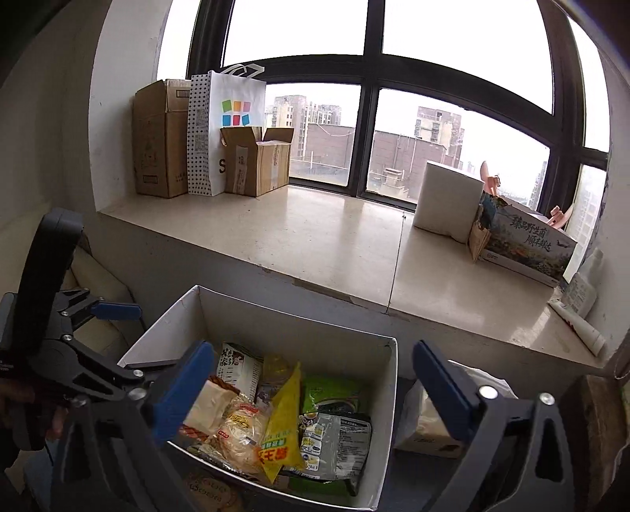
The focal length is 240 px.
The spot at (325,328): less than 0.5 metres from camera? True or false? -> True.
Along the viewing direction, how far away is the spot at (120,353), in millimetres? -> 652
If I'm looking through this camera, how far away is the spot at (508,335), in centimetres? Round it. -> 28
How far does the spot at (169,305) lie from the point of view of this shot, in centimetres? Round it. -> 57
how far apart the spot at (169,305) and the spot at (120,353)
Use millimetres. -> 394
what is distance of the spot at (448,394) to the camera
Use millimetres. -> 71
